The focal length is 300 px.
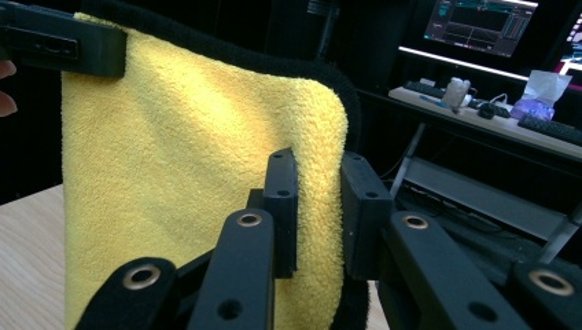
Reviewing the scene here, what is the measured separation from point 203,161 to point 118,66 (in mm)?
74

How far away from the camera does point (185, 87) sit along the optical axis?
0.129 metres

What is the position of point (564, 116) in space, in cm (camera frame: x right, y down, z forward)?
(116.9, -20.7, 126.3)

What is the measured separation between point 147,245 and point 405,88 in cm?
135.9

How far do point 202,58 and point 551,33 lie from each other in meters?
1.587

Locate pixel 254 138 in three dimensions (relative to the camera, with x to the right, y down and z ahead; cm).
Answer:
(-1.3, -1.0, 10.8)

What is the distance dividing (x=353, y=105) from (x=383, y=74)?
1.500 metres

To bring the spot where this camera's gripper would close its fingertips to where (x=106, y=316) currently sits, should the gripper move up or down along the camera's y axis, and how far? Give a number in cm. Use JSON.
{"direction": "down", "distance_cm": 1.7}

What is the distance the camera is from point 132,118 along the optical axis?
0.450 ft

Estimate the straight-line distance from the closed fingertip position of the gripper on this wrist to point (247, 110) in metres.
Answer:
0.037

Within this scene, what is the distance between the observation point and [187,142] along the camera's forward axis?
0.116m

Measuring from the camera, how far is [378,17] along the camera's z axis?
1.399 metres

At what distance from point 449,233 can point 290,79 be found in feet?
6.224

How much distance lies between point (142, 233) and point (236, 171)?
0.195 feet

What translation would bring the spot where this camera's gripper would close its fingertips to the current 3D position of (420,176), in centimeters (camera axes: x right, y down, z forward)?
(69.7, 5.8, 150.1)

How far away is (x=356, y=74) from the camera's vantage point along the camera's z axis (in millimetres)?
1557

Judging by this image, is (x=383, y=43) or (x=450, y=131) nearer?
(x=450, y=131)

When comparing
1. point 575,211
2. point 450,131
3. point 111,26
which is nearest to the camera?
point 111,26

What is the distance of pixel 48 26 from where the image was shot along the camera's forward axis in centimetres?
12.3

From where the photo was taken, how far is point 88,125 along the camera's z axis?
141mm

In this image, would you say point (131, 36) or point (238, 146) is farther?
point (131, 36)

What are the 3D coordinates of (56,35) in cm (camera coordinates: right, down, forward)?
(-9.8, -5.4, 12.5)

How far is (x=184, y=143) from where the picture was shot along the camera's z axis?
0.384 feet

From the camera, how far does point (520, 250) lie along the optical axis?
1.665 m

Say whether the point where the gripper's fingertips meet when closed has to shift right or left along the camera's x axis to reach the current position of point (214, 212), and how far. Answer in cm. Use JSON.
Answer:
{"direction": "left", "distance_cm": 3.6}

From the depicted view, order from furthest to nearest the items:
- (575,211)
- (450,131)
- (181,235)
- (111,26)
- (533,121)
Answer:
1. (575,211)
2. (533,121)
3. (450,131)
4. (111,26)
5. (181,235)

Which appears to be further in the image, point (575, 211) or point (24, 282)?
point (575, 211)
